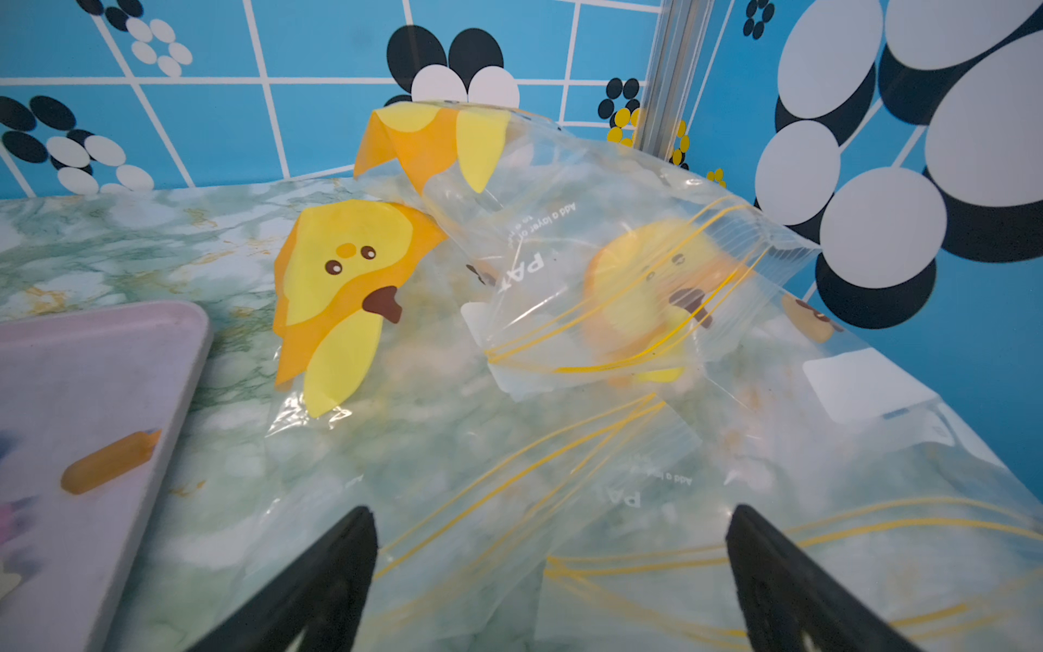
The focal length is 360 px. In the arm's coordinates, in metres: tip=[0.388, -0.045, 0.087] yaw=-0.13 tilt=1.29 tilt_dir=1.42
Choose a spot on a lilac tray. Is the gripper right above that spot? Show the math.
Lilac tray: at (139, 378)
Spot straight below the gripper: (528, 599)
Error right in the picture ≈ -0.204 m
Error up in the picture ≈ 0.081 m
Picture right, in the arm's axes = (cos(yaw), sin(yaw)) = (cos(-0.13), sin(-0.13)) = (0.992, -0.130)
Picture up, in the arm's axes = (-sin(yaw), cos(yaw)) = (0.130, 0.992)
Move = error right · picture right + error up · picture up = -0.204 · (0.992, -0.130) + 0.081 · (0.130, 0.992) = (-0.192, 0.107) m
Goal = tip + move = (0.388, -0.045) + (-0.192, 0.107) = (0.196, 0.062) m
Length of the move = √((-0.192)² + 0.107²) = 0.220 m
Lined up (within 0.02 m)? 0.220 ≥ 0.02, so no
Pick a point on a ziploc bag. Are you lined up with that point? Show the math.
Ziploc bag: at (940, 564)
Spot straight below the gripper: (528, 599)
Error right in the picture ≈ 0.187 m
Error up in the picture ≈ 0.016 m
Picture right, in the arm's axes = (cos(yaw), sin(yaw)) = (cos(-0.13), sin(-0.13)) = (0.992, -0.130)
Picture up, in the arm's axes = (-sin(yaw), cos(yaw)) = (0.130, 0.992)
Move = error right · picture right + error up · picture up = 0.187 · (0.992, -0.130) + 0.016 · (0.130, 0.992) = (0.188, -0.008) m
Goal = tip + move = (0.388, -0.045) + (0.188, -0.008) = (0.576, -0.053) m
Length of the move = √(0.188² + (-0.008)²) = 0.188 m
Lined up (within 0.02 m)? 0.188 ≥ 0.02, so no
